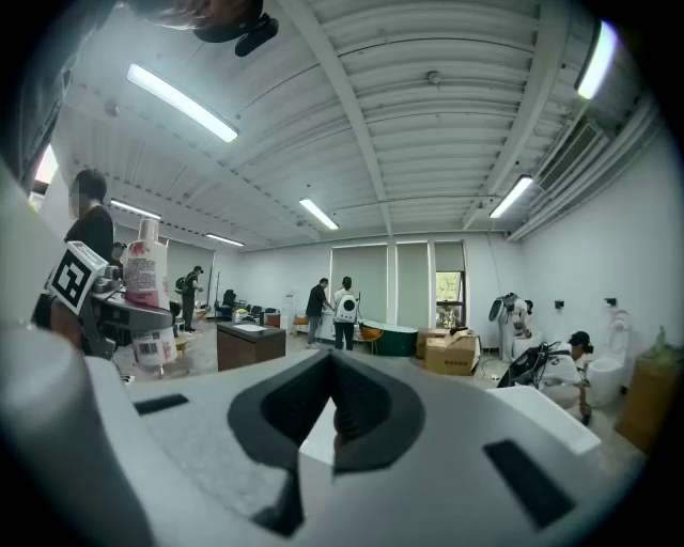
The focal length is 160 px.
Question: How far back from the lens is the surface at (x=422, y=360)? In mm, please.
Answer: Close to 2548 mm.

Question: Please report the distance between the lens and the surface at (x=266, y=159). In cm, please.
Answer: 171.7 cm.

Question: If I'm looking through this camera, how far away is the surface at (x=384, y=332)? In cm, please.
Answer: It's about 292.3 cm away.

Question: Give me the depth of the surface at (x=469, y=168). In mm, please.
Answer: I'd estimate 1586 mm.

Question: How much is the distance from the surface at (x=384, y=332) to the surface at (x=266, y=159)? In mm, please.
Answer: approx 3379 mm

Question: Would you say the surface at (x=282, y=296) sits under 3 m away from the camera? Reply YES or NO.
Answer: NO

